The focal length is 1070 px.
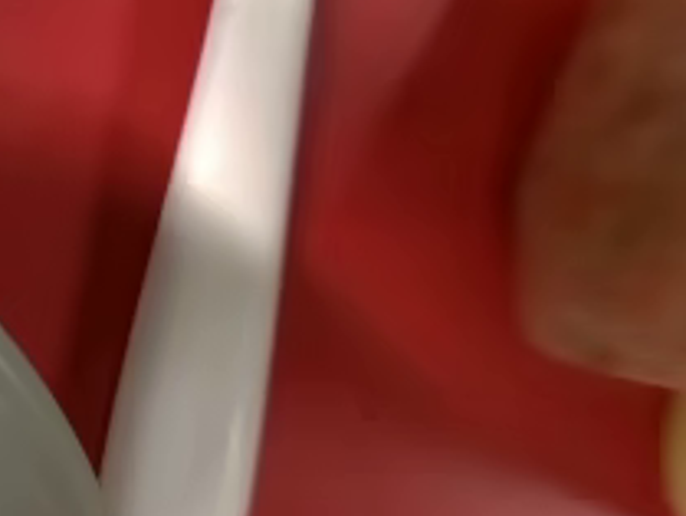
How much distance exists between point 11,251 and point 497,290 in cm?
7.3

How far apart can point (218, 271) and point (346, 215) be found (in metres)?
0.025

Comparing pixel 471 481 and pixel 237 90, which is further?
pixel 471 481

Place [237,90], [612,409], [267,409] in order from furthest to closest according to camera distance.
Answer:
[612,409], [267,409], [237,90]

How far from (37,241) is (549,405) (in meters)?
0.085

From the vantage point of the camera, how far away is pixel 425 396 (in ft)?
0.546

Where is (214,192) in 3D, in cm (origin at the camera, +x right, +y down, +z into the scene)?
(-1.7, -0.8, 13.6)

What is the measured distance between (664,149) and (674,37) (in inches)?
0.57

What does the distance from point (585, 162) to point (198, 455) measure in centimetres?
6.3

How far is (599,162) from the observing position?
0.467ft

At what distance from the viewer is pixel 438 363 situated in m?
0.166

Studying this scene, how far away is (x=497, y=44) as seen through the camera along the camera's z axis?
0.160 metres

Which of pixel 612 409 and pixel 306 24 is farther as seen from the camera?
pixel 612 409

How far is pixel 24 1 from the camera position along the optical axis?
13.2 cm

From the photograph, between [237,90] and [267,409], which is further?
[267,409]

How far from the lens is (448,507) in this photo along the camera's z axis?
0.564 ft

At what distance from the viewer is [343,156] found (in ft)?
0.504

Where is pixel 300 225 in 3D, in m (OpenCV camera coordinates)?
(-0.007, -0.005, 0.153)

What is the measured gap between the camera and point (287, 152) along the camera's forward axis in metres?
0.140

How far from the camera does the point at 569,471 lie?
18.0cm

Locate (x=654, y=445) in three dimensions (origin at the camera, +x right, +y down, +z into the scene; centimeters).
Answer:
(4.9, 3.0, 18.6)

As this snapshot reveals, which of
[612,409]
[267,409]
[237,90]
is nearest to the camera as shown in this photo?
[237,90]
